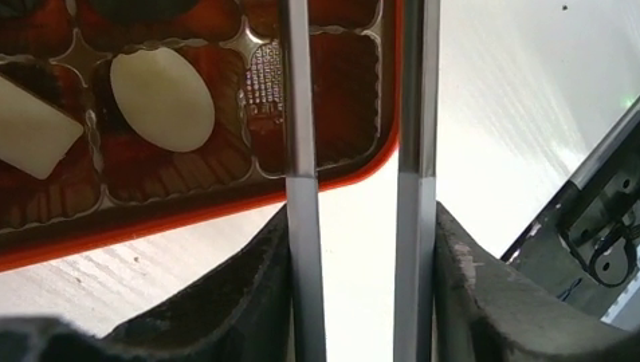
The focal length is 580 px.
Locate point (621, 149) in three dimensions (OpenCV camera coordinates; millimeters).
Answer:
(179, -18, 328)

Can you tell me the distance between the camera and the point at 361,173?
0.188 meters

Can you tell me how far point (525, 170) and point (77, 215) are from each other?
0.745 ft

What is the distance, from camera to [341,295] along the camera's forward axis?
0.282 m

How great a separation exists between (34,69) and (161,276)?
0.099 meters

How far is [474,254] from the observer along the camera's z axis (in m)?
0.105

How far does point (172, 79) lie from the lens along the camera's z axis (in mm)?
187

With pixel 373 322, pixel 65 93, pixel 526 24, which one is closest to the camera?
pixel 65 93

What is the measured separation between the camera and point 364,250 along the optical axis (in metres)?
0.278

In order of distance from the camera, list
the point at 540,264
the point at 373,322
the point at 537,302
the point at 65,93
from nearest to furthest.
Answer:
the point at 537,302 → the point at 65,93 → the point at 373,322 → the point at 540,264

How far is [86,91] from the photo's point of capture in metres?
0.158

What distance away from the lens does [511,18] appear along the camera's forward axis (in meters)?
0.263

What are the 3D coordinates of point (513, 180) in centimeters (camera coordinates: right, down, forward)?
(10.4, 0.0, 30.5)

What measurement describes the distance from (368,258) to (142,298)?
10.2 centimetres

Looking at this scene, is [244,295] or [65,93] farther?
[65,93]

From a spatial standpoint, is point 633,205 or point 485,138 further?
point 633,205

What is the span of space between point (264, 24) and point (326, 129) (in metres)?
0.040

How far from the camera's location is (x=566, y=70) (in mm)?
292

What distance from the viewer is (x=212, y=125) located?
0.196m

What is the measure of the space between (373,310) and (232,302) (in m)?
0.217

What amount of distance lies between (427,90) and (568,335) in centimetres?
5.1

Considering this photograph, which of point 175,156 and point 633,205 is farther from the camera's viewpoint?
point 633,205

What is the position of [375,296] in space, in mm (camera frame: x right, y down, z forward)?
(28, 57, 292)
